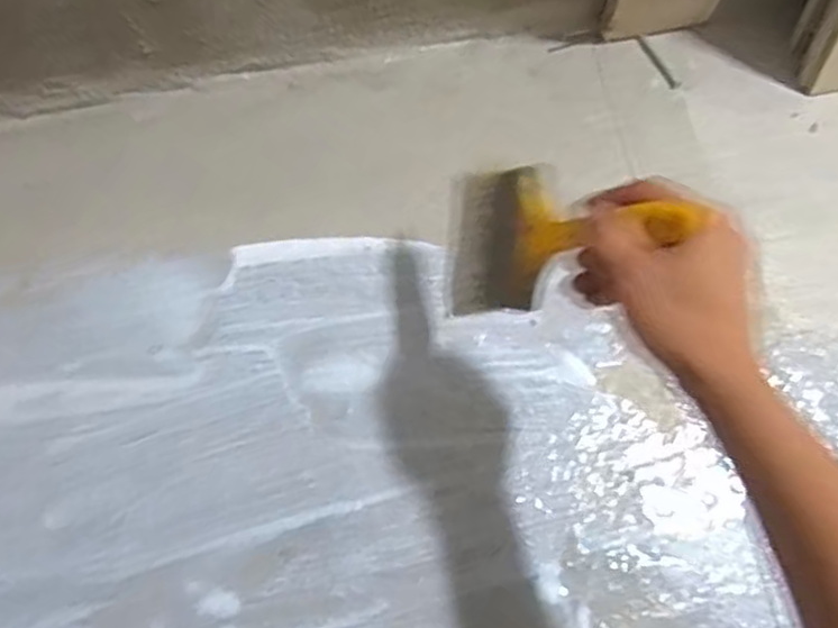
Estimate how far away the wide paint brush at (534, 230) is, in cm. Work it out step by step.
Edge pixels: (447, 240), (707, 222)
Actual span parallel to the image plane ≈ 16.5 cm
Apparent span = √((707 - 447)² + (240 - 222)²) = 261 px
Focal length ≈ 730 px
Depth = focal length × actual span / apparent span = 730 × 16.5 / 261 = 46.1 cm
